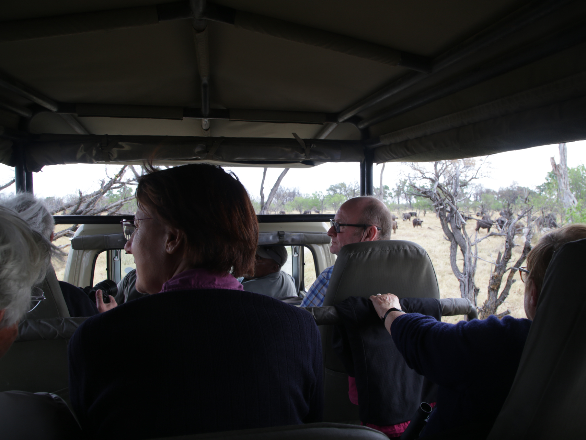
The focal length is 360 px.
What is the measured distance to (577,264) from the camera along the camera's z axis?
0.68 metres

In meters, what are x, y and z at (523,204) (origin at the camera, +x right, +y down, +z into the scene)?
(5.66, -0.37, 8.74)

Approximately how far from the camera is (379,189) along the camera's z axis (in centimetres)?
1054

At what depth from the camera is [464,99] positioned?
2024 mm

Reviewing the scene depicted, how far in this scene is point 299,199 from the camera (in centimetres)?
1022

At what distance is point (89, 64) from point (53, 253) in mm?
1596

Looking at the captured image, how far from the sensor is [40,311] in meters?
1.62

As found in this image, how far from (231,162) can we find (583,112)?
2.29 m

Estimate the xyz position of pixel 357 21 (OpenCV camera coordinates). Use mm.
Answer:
(305, -936, 1712)

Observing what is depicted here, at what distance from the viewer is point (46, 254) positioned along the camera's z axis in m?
1.04

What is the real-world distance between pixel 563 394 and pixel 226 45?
2161 millimetres

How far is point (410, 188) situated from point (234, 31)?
848 centimetres

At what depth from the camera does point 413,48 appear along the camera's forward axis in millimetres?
1905

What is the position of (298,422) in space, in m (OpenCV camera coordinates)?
(0.02, 0.60, 1.08)

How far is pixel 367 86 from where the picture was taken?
254 centimetres

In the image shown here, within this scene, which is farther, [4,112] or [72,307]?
[4,112]

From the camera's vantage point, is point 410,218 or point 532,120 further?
point 410,218

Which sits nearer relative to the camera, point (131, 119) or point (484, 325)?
point (484, 325)

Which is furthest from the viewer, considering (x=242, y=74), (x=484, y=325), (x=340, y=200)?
(x=340, y=200)

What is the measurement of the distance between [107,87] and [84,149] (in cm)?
50

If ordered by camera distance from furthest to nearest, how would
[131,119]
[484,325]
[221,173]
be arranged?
[131,119]
[221,173]
[484,325]

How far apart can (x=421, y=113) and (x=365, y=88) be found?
44 centimetres

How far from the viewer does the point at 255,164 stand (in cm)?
335
